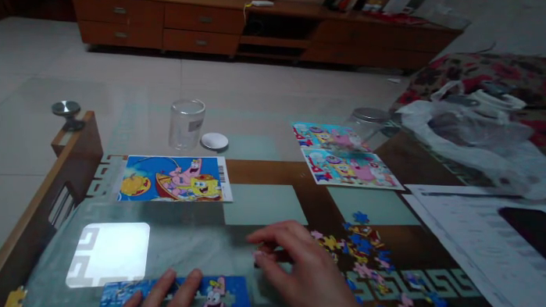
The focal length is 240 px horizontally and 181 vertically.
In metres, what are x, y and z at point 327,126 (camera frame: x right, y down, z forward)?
(0.117, -0.085, 0.603)

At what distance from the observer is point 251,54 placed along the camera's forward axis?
1.528 meters

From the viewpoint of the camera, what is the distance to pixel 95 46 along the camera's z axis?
1188 mm

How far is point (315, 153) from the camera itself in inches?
20.43

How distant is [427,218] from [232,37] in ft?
4.784

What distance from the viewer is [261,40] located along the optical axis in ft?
4.785

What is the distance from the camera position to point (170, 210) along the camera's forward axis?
0.436m

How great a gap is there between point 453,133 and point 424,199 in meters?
0.247

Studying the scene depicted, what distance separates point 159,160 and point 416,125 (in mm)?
583

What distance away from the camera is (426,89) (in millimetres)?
1139

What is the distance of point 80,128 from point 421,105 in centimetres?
82.2

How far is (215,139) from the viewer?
17.53 inches

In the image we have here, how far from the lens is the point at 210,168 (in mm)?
405

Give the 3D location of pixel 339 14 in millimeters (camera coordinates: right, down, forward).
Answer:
(462, -1241, 1644)

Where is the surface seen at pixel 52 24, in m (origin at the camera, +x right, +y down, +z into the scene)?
(-1.635, -1.277, 1.293)

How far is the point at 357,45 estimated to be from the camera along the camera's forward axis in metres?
1.689
